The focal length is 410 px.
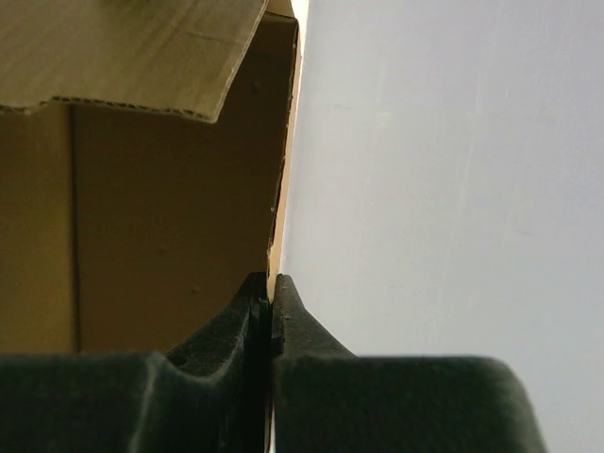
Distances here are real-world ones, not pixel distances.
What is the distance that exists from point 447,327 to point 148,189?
0.539 meters

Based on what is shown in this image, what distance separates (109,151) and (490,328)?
576 millimetres

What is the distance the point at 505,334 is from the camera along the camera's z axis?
58.5 centimetres

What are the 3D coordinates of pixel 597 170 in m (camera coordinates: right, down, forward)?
(0.367, -0.070, 0.518)

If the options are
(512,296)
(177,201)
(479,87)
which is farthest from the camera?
(512,296)

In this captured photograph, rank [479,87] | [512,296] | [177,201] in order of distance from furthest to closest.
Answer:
[512,296]
[479,87]
[177,201]

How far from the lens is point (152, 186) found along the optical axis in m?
0.165

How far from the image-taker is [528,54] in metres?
0.510

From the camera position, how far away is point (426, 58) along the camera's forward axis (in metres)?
0.535

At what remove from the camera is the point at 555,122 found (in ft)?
1.701

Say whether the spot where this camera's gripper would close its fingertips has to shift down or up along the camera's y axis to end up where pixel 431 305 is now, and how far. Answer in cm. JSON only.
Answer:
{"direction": "down", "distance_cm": 9.5}

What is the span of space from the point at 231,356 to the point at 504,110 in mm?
556

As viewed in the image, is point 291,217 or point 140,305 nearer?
point 140,305

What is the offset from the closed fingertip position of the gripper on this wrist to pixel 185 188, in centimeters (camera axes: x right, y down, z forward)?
(-3.6, -3.5, 1.4)

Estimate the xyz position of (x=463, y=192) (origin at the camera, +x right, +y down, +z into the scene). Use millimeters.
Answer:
(217, -45, 559)

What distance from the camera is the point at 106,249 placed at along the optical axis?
0.174 m

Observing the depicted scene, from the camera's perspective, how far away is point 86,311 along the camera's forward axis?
180 mm

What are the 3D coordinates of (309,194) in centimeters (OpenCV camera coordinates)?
(1.0, -4.6, 60.5)

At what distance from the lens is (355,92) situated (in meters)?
0.562

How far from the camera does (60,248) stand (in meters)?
0.166

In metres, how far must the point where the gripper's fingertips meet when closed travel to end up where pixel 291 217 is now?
0.471

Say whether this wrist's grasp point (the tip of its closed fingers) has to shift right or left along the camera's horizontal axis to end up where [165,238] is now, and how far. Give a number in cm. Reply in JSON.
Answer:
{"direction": "left", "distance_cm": 4.6}

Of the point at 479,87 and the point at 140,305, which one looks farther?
the point at 479,87

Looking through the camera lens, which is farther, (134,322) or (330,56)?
(330,56)

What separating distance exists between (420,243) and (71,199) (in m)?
0.495

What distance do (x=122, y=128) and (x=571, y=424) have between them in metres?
0.703

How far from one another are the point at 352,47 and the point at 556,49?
0.246m
